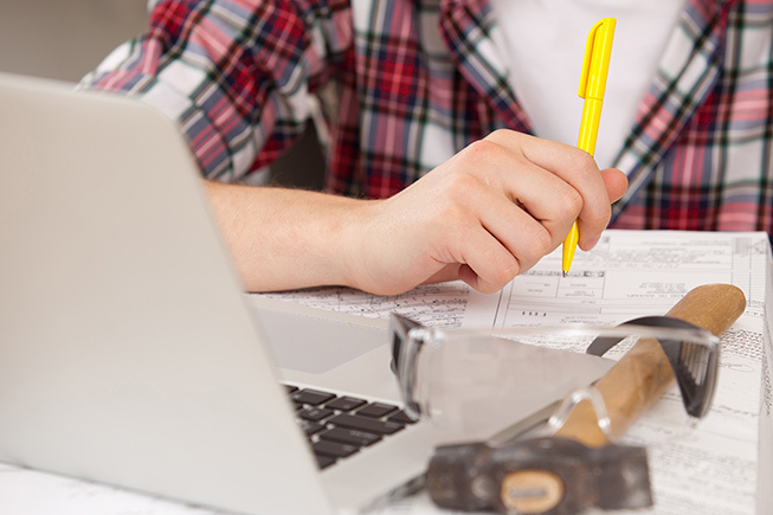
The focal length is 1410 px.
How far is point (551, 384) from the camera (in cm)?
65.6
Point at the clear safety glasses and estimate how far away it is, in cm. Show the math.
Location: (559, 378)
Edges: (393, 371), (715, 378)
Size in pixels = √((715 - 393)² + (378 - 371)²) = 322 px
Physical size ≈ 14.8 cm
Distance from the camera = focal length × physical size / size in pixels = 1410 × 14.8 / 322 = 64.8 cm
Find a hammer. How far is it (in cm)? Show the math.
Location: (578, 438)
Edges: (459, 509), (743, 308)
Size in pixels = √((743 - 459)² + (509 - 308)²) = 348 px
Physical size ≈ 14.2 cm
Distance from the camera = focal length × physical size / size in pixels = 1410 × 14.2 / 348 = 57.5 cm
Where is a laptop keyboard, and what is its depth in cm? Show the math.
Location: (343, 423)
Edges: (297, 417), (412, 423)
Size in pixels = √((412 - 297)² + (423 - 417)²) = 115 px
Physical size ≈ 5.2 cm
Distance from the camera = focal length × physical size / size in pixels = 1410 × 5.2 / 115 = 63.8 cm
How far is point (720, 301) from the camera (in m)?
0.785
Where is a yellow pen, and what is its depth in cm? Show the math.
Location: (590, 107)
Edges: (564, 275), (606, 17)
Size in pixels = √((606 - 564)² + (275 - 17)²) = 261 px
Physical size ≈ 15.6 cm
Distance from the camera = focal length × physical size / size in pixels = 1410 × 15.6 / 261 = 84.3 cm
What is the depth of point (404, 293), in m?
0.904
